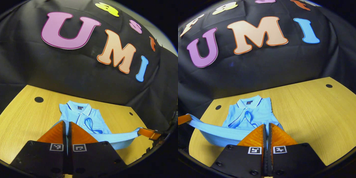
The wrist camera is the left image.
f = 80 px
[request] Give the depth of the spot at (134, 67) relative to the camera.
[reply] 56.1 centimeters
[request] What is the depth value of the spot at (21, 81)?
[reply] 37.1 centimeters
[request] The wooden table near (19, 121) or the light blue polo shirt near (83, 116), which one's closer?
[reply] the wooden table
